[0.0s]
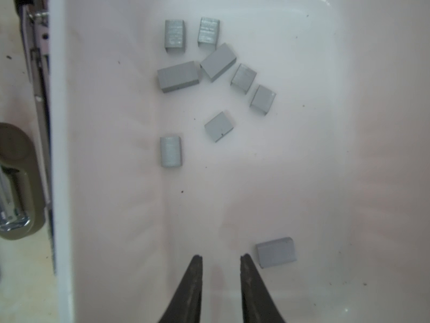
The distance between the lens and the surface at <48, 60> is 10.3 cm.
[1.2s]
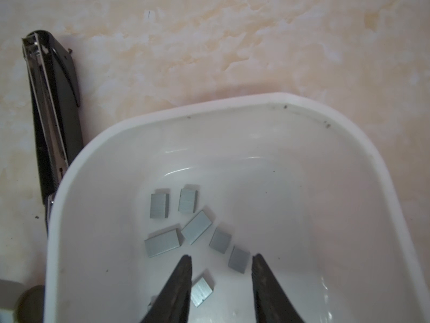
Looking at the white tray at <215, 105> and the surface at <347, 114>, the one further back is the surface at <347, 114>.
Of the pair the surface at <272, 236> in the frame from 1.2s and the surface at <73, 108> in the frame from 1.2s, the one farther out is the surface at <73, 108> in the frame from 1.2s.
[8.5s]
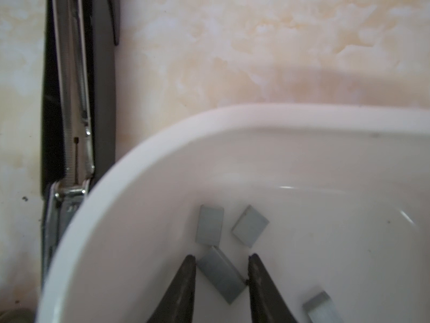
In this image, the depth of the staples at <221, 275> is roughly 9.8 cm.
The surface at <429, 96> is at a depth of 11.2 cm.
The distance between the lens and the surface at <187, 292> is 7.3 cm.
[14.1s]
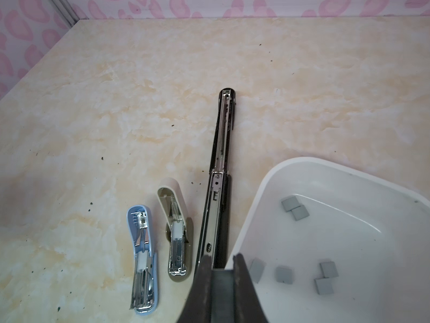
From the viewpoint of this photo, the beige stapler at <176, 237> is 21.3 cm away.
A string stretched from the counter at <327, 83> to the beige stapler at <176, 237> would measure 32.5 cm.
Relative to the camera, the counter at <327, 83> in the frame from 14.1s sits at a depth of 30.0 cm.
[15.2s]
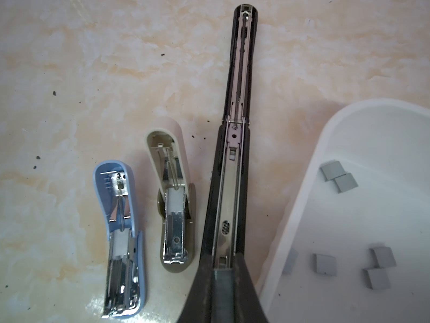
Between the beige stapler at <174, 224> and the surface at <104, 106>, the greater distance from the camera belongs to the surface at <104, 106>.
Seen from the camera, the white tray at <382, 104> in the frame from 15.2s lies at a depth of 11.3 cm.
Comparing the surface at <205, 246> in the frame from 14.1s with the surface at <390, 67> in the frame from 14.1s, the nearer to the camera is the surface at <205, 246> in the frame from 14.1s.
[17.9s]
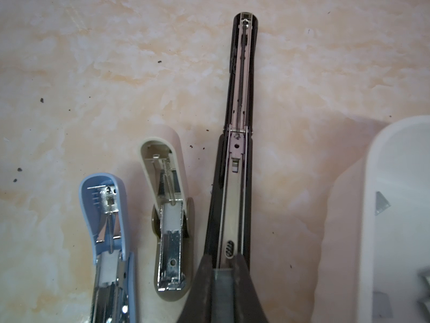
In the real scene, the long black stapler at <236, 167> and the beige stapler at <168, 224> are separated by 6.3 cm, point to point.
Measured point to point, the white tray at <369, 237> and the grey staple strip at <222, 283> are 7.2 cm apart.
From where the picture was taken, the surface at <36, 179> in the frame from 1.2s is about 16.7 cm away.
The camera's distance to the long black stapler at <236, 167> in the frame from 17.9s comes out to 13.7 cm.
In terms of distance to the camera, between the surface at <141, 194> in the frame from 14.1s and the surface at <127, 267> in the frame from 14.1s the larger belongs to the surface at <141, 194> in the frame from 14.1s.
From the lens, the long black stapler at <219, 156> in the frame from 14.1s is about 24.5 cm away.
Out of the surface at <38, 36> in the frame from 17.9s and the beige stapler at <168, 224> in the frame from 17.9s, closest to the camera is the beige stapler at <168, 224> in the frame from 17.9s.
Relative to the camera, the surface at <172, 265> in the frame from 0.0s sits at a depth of 12.1 cm.
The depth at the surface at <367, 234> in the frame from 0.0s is 11.9 cm.
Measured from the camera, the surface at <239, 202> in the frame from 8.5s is 10.6 cm away.
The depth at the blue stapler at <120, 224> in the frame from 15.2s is 14.8 cm.
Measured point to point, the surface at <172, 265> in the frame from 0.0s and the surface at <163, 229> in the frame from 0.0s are 2.3 cm apart.
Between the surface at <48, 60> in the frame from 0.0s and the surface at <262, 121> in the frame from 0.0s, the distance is 13.0 cm.
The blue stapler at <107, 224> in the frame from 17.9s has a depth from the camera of 13.3 cm.
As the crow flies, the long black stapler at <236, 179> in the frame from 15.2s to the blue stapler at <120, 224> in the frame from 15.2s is 9.9 cm.
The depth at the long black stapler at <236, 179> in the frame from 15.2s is 14.3 cm.
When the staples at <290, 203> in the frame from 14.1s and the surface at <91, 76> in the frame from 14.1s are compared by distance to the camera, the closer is the staples at <290, 203> in the frame from 14.1s.
